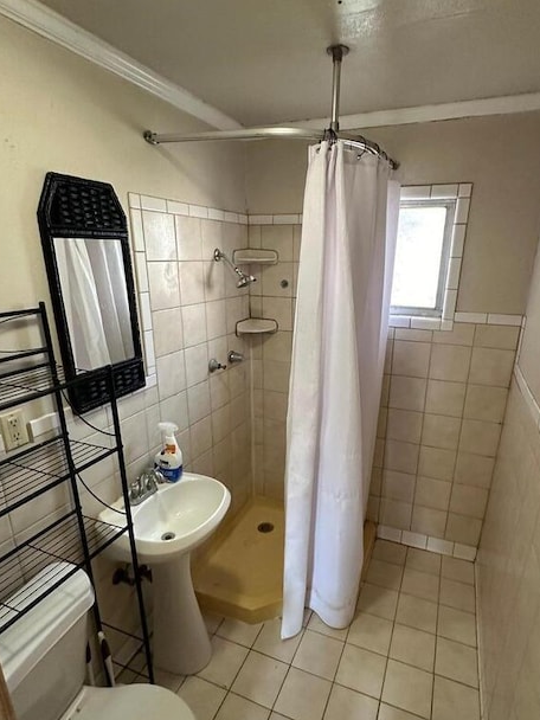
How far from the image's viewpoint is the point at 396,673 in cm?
152

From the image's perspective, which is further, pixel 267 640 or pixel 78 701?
pixel 267 640

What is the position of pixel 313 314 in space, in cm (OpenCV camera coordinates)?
(16, -16, 143)

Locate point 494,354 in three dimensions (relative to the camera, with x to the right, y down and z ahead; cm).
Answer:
(109, -2, 184)

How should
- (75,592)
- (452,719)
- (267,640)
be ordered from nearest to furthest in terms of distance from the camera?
(75,592), (452,719), (267,640)

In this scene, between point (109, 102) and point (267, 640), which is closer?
point (109, 102)

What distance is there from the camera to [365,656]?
159cm

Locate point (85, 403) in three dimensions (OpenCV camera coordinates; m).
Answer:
(-0.61, 0.15, 1.34)

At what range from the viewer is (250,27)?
1219 millimetres

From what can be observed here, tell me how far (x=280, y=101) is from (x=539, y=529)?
192 cm

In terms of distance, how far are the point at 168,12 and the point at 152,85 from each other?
0.40m

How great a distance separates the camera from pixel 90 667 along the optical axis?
50.6 inches

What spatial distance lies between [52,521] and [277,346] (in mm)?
1390

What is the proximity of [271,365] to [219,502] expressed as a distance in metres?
0.96

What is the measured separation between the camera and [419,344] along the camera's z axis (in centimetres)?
198

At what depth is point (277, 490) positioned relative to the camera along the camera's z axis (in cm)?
252

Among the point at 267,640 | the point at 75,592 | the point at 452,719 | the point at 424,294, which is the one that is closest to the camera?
the point at 75,592

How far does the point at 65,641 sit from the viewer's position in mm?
1067

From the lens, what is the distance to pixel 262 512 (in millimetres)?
2436

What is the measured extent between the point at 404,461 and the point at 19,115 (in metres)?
2.14

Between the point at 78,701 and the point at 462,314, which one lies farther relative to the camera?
the point at 462,314

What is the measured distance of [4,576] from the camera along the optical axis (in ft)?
3.72

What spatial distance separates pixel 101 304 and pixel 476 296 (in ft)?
5.34
